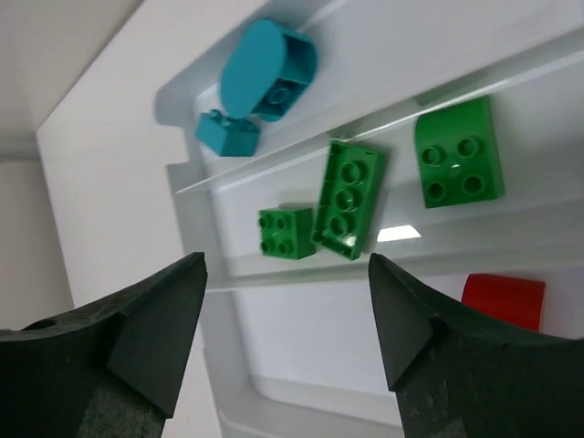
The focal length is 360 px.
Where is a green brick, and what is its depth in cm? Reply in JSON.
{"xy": [457, 152], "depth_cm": 15.4}
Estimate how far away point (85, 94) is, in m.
0.443
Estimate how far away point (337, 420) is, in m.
0.241
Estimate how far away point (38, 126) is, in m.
0.571
